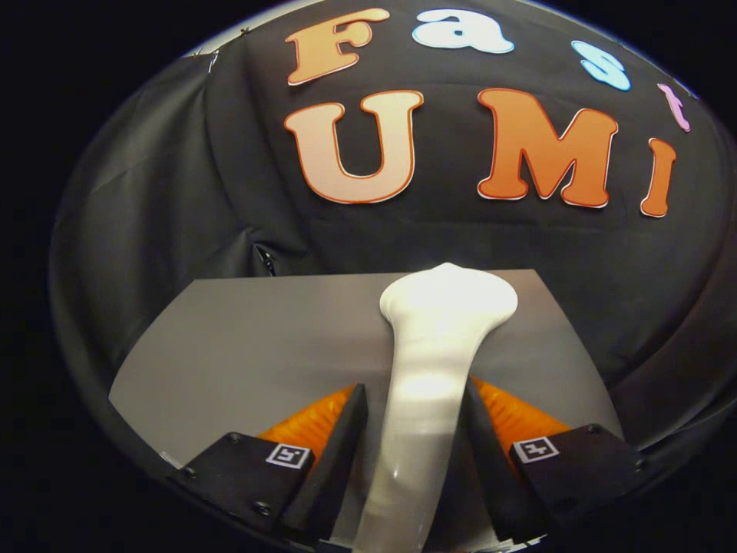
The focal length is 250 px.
Depth ordering question: the grey counter at [237, 346] in front of point [610, 263] relative to the camera? Reply YES or NO.
YES

Camera distance of point [455, 190]? Give it in millimetres. Leave out the unit.
521

distance from the grey counter at [237, 346] to point [455, 190]? Give it in millimetres. Leave out the unit.
540

Check: point [380, 134] nearer than 300 millimetres to camera? Reply YES or NO.
NO

Which has the larger depth value, point [394, 206] or point [233, 399]?
point [394, 206]

What depth would a depth sensor at the camera report for point [537, 417]? Give it in millimetres. Leave out the unit.
76

